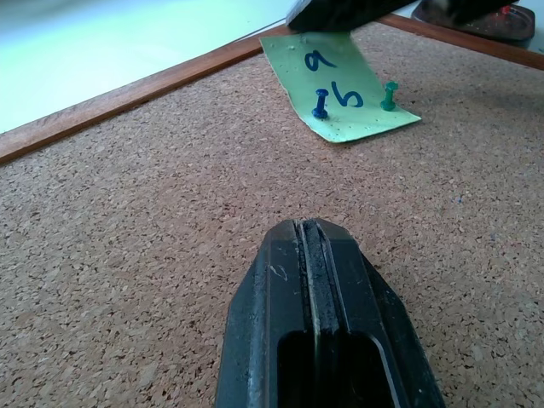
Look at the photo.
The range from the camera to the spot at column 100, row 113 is 6 in.
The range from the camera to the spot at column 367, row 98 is 7 in.
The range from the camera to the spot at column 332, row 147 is 6 in.
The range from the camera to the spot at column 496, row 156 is 6 in.
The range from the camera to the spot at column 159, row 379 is 3 in.
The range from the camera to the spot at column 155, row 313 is 4 in.
